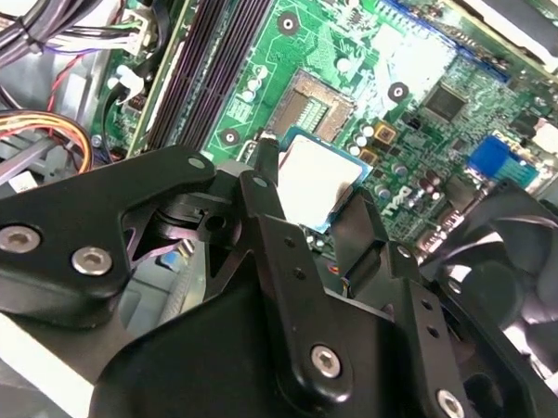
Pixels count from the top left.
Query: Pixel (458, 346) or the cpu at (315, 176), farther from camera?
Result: The cpu at (315, 176) is the more distant one.
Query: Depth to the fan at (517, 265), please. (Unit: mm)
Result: That's 169 millimeters.
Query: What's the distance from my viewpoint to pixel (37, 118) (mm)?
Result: I'd say 191 millimeters.
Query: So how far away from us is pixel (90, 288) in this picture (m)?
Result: It's about 0.061 meters away.
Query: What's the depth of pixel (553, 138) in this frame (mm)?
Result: Roughly 202 millimeters from the viewpoint.
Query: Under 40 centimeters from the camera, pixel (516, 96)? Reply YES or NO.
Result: YES
